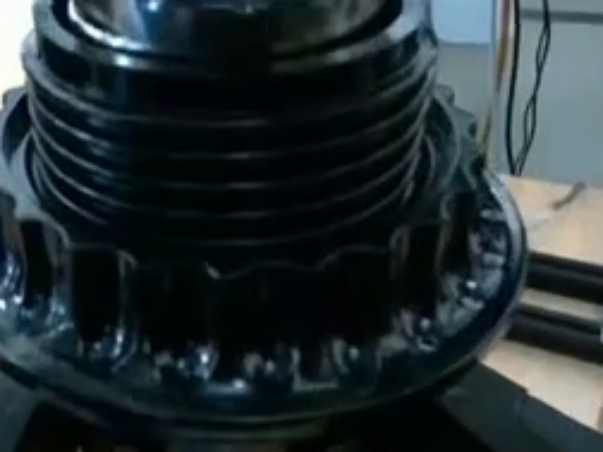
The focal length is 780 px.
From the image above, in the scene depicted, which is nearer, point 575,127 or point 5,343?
point 5,343

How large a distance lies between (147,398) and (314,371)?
0.014 metres

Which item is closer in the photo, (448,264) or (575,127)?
(448,264)

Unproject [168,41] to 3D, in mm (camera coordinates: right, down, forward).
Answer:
(-11, -15, 62)

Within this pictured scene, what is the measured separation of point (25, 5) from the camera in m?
1.135

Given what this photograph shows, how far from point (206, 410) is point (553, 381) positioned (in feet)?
1.699

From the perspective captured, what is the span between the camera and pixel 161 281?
0.064m

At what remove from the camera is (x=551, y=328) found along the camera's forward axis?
22.02 inches

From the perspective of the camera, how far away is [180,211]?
0.212 ft

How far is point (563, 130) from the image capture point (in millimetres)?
2116

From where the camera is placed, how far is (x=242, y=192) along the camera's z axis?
0.211 ft

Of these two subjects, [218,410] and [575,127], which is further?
[575,127]

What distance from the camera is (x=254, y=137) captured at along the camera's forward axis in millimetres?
62

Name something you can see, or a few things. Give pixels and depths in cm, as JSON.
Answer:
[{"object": "black ribbed socket", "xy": [230, 235], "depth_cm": 6.6}]

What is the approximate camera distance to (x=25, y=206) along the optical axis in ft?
0.220

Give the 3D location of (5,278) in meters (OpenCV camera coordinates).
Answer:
(-0.028, 0.005, 0.070)

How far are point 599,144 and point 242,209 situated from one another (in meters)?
2.125
